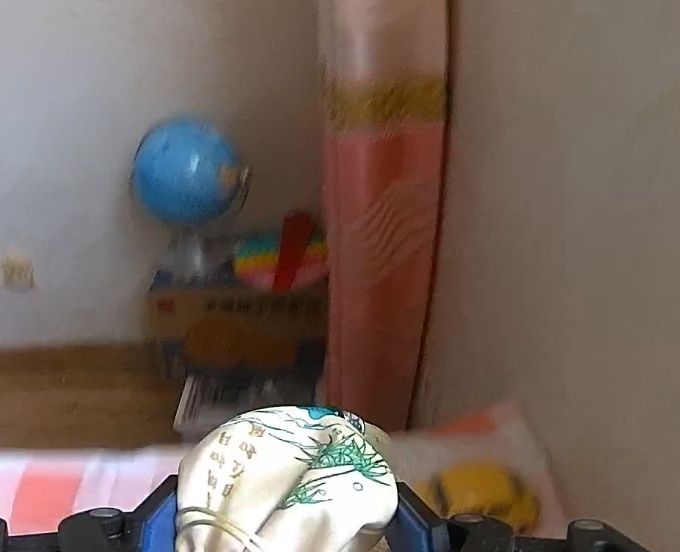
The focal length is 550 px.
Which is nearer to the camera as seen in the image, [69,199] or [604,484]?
[604,484]

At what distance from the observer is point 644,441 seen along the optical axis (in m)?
0.27

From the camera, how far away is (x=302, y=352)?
3.312 feet

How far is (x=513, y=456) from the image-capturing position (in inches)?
15.71

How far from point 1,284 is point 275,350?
0.73m

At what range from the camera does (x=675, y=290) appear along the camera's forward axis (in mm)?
249

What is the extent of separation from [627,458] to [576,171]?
0.644ft

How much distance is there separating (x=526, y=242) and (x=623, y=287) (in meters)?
0.16

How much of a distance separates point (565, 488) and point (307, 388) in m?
0.74

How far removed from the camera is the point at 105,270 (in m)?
1.16

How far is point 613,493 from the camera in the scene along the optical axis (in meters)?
0.29

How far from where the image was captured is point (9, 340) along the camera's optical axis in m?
1.23

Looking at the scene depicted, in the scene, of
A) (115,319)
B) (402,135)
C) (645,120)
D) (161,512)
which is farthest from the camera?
(115,319)

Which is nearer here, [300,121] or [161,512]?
[161,512]

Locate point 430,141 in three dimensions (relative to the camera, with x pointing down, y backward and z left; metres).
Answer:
(-0.171, -0.674, -0.115)

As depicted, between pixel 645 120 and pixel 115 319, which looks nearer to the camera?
pixel 645 120

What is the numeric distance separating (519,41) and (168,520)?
467 millimetres

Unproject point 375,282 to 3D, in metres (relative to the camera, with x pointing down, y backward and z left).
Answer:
(0.009, -0.749, -0.049)

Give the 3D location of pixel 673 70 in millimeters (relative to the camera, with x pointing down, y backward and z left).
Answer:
(-115, -235, -176)

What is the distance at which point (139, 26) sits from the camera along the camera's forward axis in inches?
36.23

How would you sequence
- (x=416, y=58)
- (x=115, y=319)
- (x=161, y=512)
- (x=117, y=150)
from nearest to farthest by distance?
(x=161, y=512), (x=416, y=58), (x=117, y=150), (x=115, y=319)

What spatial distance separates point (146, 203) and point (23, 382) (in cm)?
70.2

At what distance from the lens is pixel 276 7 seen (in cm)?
93.5
